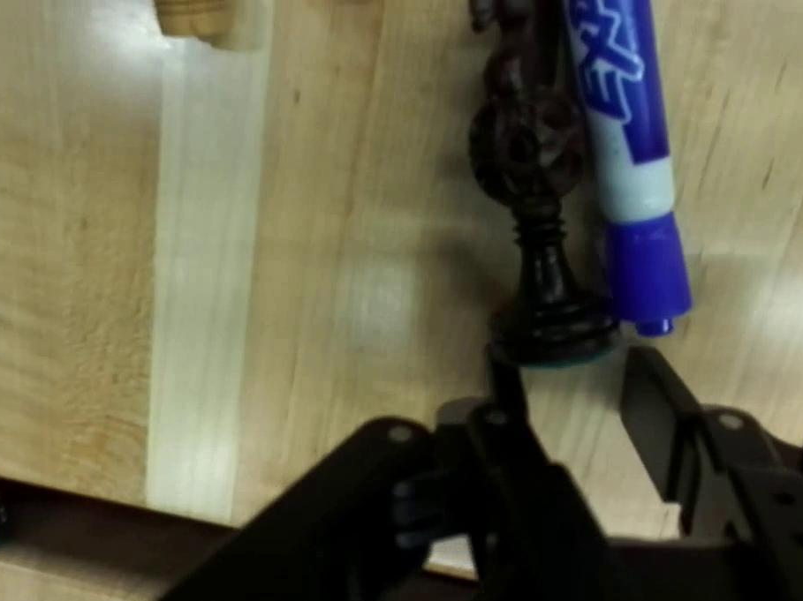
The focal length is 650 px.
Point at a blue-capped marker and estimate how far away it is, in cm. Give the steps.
Position in the image: (659, 279)
Edge pixels: (596, 170), (670, 158)
Span in the image = sqrt((670 - 596)^2 + (170 - 158)^2) = 75 px
Actual span ≈ 1.6 cm
Distance = focal length * actual span / span in the image = 650 * 1.6 / 75 = 13.9 cm
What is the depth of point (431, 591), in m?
0.214
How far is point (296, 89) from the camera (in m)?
0.156
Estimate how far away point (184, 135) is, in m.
0.162
